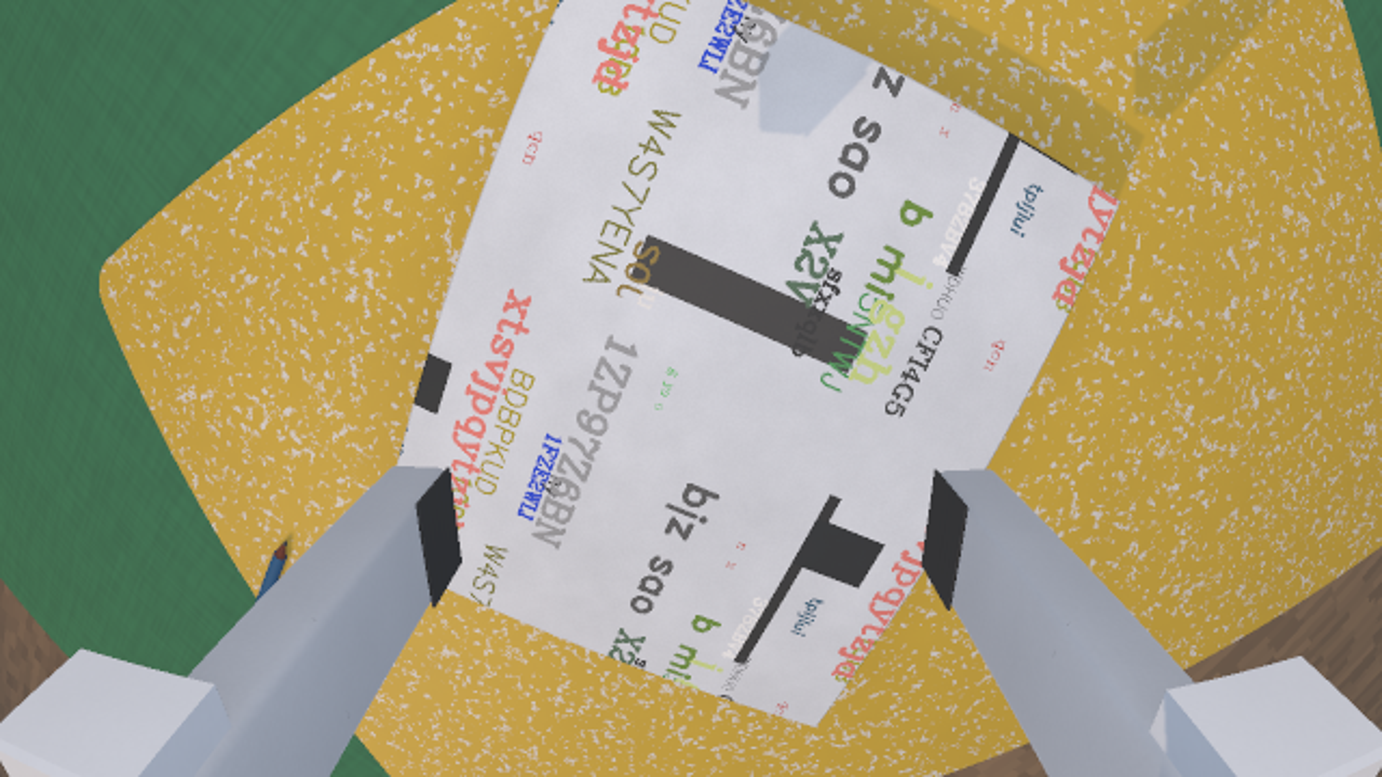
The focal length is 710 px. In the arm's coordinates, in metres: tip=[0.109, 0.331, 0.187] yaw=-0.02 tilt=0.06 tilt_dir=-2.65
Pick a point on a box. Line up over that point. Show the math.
Box: at (735, 342)
Spot straight below the gripper: (706, 388)
Gap right in the image ~ 0.009 m
Gap up in the image ~ 0.016 m
Image right, in the arm's axes = (cos(yaw), sin(yaw)) = (cos(-0.02), sin(-0.02)) = (1.000, -0.020)
Image up, in the arm's axes = (-sin(yaw), cos(yaw)) = (0.020, 1.000)
Move = gap right * image right + gap up * image up = 0.009 * (1.000, -0.020) + 0.016 * (0.020, 1.000) = (0.009, 0.016) m
New position = tip + move = (0.109, 0.331) + (0.009, 0.016) = (0.118, 0.347) m
Distance to move = sqrt(0.009**2 + 0.016**2) = 0.018 m
Already lined up (within 0.02 m)? 0.018 < 0.02, so yes
